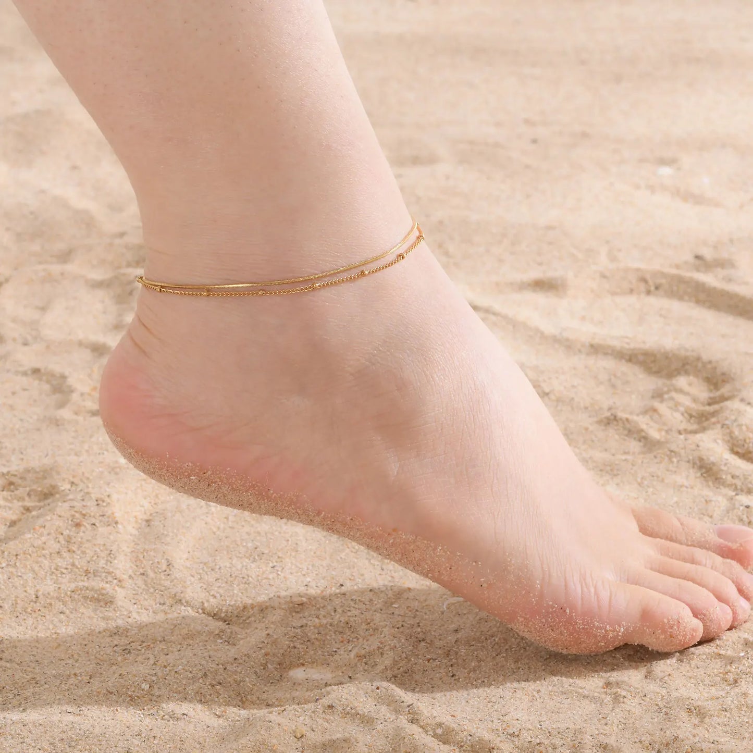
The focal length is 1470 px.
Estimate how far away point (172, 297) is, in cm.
45.4
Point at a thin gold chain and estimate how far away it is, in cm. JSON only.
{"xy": [283, 290], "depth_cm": 44.5}
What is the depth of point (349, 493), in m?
0.460
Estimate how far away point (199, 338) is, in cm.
45.5
